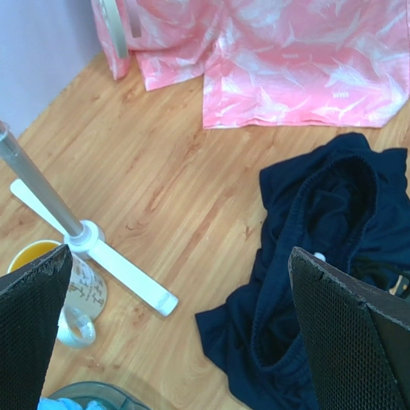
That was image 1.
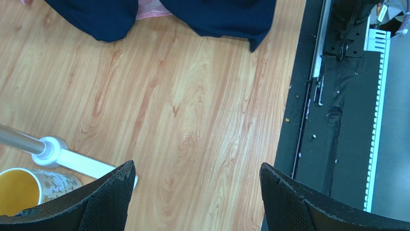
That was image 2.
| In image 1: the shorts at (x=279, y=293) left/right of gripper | right |
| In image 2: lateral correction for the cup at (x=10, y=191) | left |
